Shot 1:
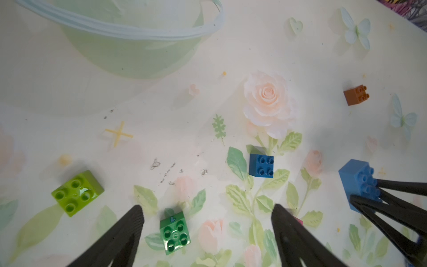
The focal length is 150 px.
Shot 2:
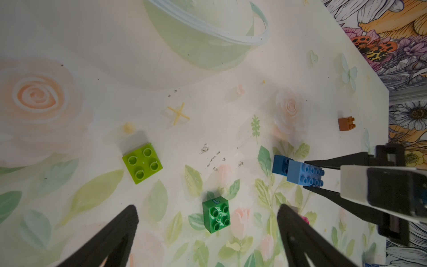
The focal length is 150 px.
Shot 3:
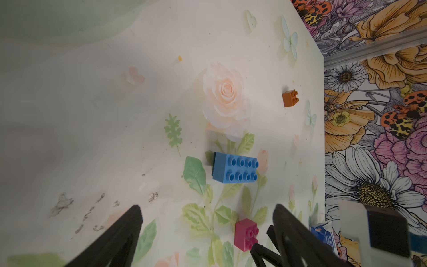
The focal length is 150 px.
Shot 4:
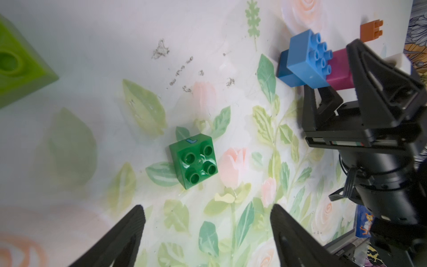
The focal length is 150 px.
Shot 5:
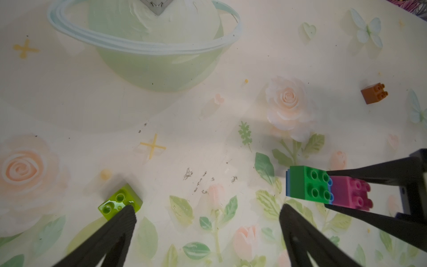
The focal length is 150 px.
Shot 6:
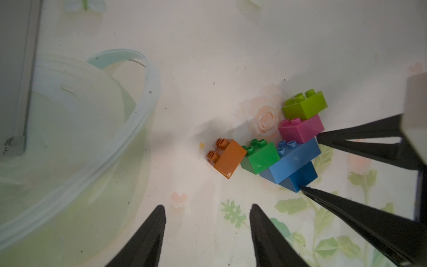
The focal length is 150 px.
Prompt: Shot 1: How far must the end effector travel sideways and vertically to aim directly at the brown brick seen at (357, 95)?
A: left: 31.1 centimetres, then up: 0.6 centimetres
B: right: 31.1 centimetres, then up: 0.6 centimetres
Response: B

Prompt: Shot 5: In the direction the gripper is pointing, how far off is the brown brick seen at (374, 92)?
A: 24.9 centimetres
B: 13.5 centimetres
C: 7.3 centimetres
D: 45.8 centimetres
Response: A

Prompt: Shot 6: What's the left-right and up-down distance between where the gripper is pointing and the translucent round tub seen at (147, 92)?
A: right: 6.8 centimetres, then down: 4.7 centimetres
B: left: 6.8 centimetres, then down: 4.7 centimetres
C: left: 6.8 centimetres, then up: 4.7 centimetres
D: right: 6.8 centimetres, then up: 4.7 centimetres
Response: C

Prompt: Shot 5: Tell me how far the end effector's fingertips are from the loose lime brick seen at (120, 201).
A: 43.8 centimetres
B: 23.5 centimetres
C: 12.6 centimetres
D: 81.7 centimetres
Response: C

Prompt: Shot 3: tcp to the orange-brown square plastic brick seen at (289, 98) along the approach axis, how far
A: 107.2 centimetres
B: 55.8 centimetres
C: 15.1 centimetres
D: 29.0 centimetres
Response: D

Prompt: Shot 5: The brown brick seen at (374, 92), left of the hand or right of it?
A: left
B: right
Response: B

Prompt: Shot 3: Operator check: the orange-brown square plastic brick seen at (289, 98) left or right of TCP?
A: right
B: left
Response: A

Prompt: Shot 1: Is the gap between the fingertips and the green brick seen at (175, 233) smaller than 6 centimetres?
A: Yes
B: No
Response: B

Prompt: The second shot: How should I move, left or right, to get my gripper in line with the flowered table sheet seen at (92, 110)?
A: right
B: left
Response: B

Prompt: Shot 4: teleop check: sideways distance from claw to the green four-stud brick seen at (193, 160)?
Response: left: 1.2 centimetres

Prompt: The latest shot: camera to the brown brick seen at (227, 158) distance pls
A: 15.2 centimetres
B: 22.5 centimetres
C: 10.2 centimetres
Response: A

